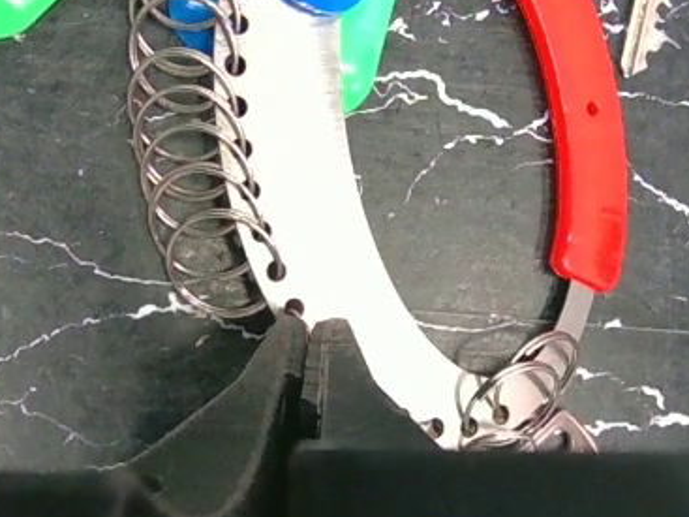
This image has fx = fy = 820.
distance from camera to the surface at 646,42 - 0.19m
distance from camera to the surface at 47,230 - 0.16m
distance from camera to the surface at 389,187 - 0.18m
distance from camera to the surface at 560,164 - 0.18m
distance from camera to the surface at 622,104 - 0.19m
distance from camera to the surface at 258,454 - 0.08m
